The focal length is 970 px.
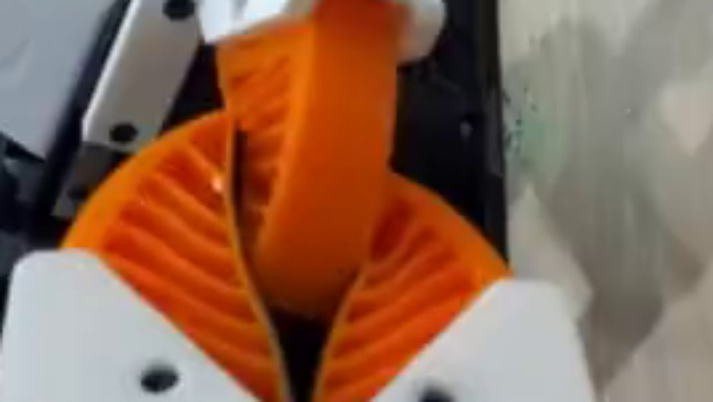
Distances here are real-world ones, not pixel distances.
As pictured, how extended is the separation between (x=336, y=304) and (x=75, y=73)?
0.411 ft

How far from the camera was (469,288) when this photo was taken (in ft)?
0.550

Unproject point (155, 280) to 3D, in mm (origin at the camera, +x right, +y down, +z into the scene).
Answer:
(-33, 13, 160)

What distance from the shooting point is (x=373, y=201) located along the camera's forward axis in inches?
6.75

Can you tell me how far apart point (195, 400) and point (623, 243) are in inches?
9.65

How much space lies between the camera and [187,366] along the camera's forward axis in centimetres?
14.2

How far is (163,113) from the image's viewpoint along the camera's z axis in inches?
9.83

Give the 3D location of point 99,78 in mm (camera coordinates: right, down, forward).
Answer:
(-66, -32, 247)

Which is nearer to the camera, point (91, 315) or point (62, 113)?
point (91, 315)

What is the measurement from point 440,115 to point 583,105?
0.201 ft

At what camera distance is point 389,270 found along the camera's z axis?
0.556ft

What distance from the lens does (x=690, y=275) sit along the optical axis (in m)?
0.321

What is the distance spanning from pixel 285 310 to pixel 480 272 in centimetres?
3.4

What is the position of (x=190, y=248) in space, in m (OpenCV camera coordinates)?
(-0.028, 0.008, 0.165)

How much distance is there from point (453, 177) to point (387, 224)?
0.248 m

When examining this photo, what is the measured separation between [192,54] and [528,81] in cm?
22.2

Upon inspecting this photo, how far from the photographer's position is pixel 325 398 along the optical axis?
154 millimetres

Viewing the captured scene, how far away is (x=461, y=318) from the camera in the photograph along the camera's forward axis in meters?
0.159

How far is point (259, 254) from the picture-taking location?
16.9cm
